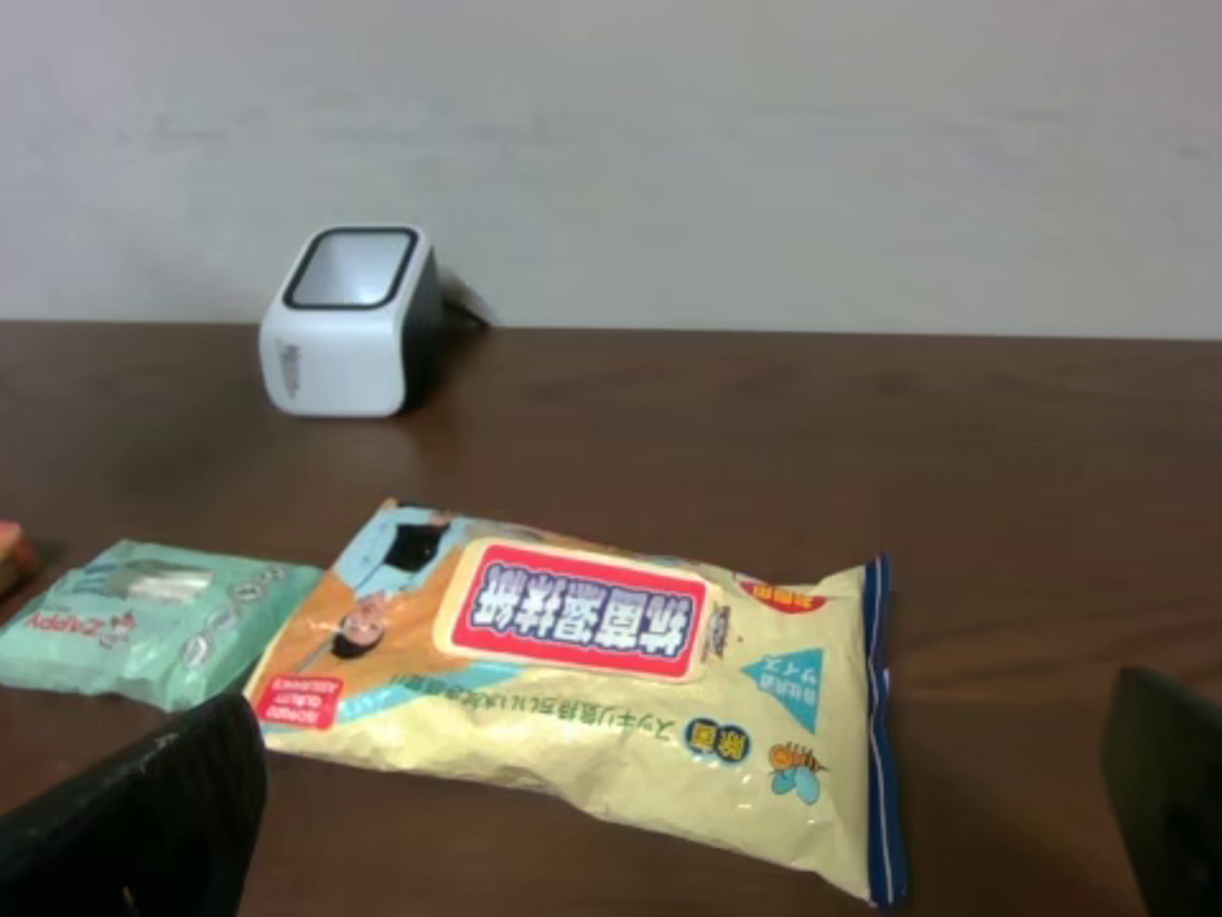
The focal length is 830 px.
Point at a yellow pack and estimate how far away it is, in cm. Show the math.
Position in the image: (502, 653)
Opposite edges: (320, 587), (885, 732)
Size in pixels = √((885 − 320)² + (732 − 587)²) = 583 px
Real size ≈ 19.8 cm
Distance = focal length × real size ÷ size in pixels = 830 × 19.8 ÷ 583 = 28.2 cm
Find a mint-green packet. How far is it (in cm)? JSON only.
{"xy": [151, 625], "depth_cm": 30.4}
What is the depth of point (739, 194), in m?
0.547
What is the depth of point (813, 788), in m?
0.233
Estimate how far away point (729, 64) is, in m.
0.506
